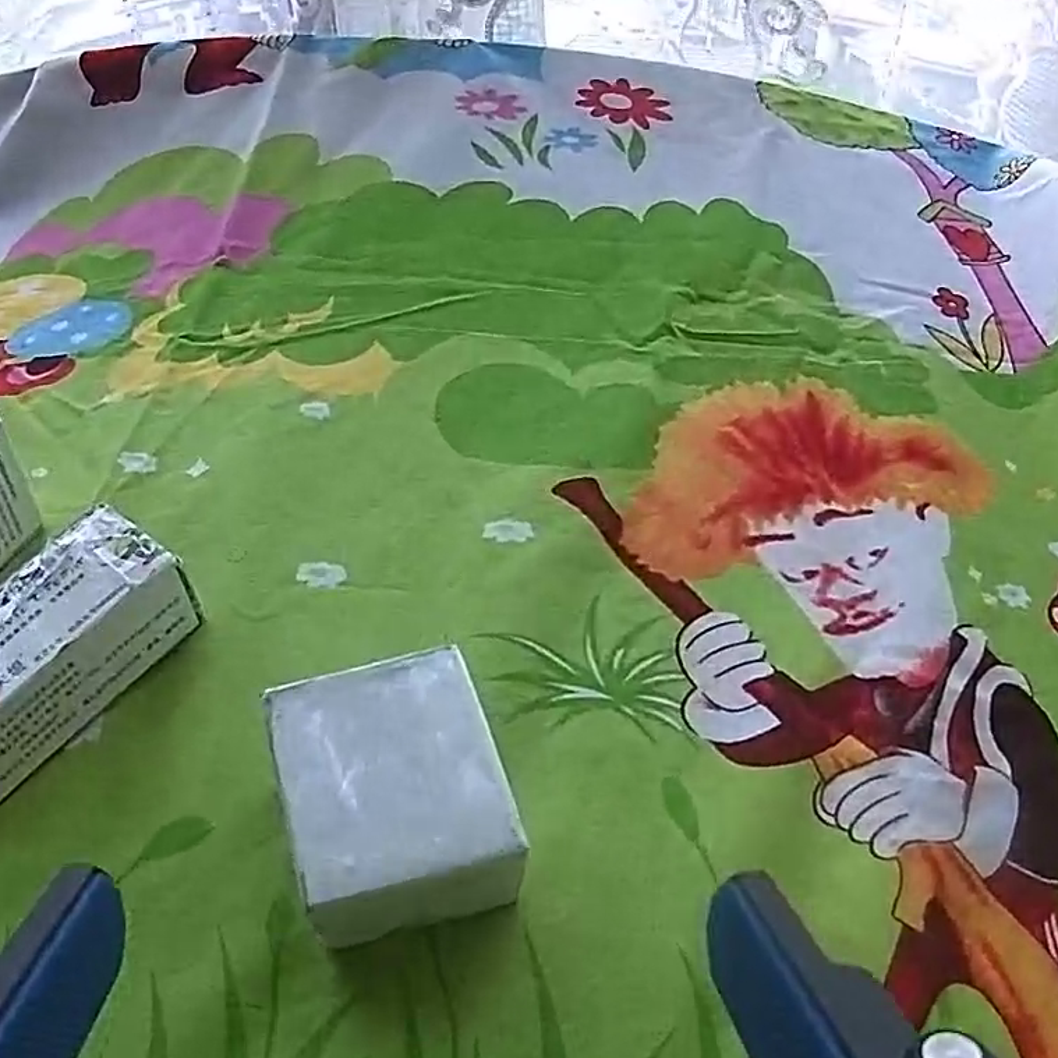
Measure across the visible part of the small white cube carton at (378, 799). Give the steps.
True span: about 3.9 cm
Endpoints: (287, 823), (501, 768)
Apparent span = sqrt((501 - 287)^2 + (823 - 768)^2) = 221 px
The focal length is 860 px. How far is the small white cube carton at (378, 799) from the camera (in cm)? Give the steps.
Depth = focal length * true span / apparent span = 860 * 3.9 / 221 = 15.2 cm
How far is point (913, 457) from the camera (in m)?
0.240
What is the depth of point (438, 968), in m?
0.162
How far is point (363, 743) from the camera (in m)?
0.153
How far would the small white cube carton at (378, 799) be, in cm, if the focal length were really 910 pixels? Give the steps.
Depth = focal length * true span / apparent span = 910 * 3.9 / 221 = 16.1 cm
